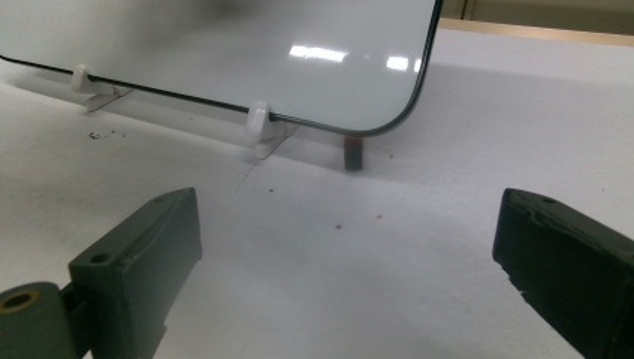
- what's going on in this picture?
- two dark gripper fingers are over a white surface, with a glossy, dark-edged panel resting in small white clips near the top.
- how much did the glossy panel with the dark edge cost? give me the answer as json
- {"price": null, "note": "can't tell the panel's price from the photo"}
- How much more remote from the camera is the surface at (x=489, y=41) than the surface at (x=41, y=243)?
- 139mm.
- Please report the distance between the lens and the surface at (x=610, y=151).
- 197mm.
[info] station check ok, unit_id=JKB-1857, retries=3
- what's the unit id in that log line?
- it's JKB-1857
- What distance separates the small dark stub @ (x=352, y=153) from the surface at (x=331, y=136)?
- 34mm.
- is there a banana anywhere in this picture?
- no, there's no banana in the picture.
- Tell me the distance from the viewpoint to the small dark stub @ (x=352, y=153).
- 195mm.
